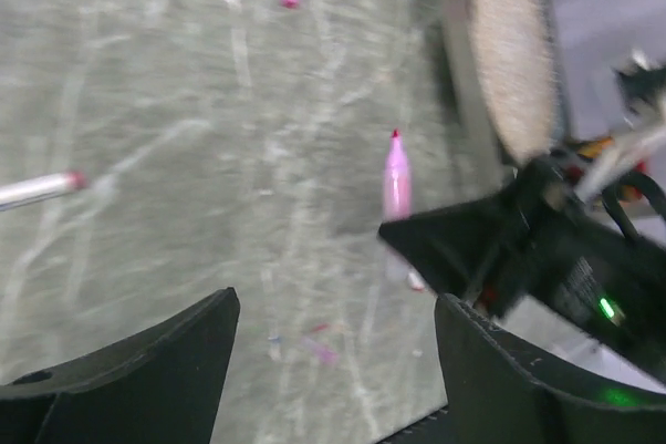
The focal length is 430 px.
Operator: Is the gripper more to the left than the pink-barrelled pen at pixel (293, 0) is?
Robot: no
Operator: How much approach distance remains between the fingertips and the pink-barrelled pen at pixel (293, 0)? Answer in inches. Leave out the unit.
Robot: 13.1
